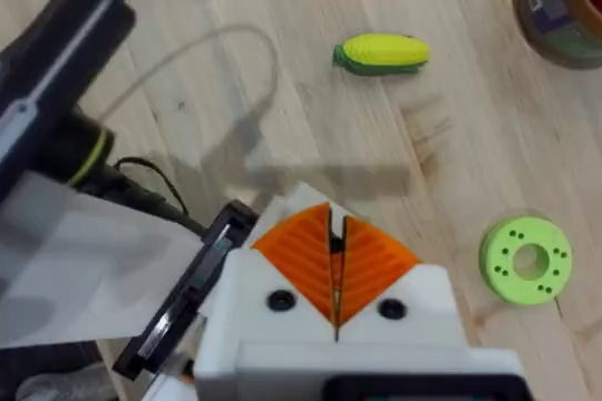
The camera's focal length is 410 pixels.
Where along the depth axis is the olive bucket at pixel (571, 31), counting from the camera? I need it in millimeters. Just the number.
352
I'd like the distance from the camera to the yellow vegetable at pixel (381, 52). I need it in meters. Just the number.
0.371
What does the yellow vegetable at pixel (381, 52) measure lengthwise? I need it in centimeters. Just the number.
9.0
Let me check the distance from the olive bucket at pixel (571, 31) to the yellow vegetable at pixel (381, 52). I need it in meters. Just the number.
0.163
